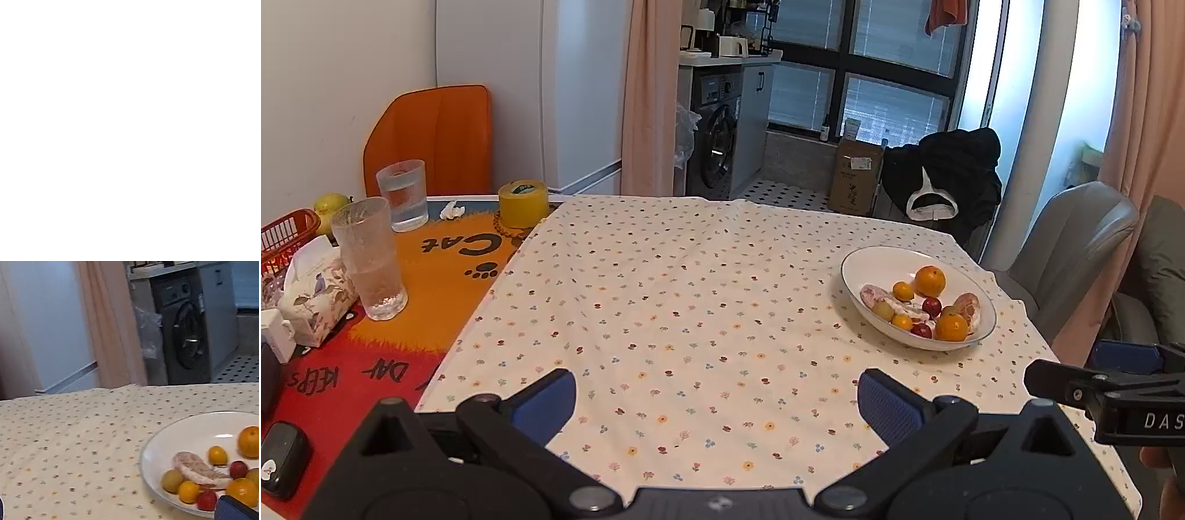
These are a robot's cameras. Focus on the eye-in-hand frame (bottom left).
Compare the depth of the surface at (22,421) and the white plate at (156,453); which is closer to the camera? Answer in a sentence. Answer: The closer one is the white plate at (156,453).
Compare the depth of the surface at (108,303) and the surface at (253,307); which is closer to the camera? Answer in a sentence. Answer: The closer one is the surface at (108,303).
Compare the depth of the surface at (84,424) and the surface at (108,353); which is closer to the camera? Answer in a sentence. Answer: The closer one is the surface at (84,424).
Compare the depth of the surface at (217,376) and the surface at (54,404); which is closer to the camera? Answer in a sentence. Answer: The closer one is the surface at (54,404).
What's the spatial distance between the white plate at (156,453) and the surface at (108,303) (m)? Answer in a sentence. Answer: It's about 1.084 meters.
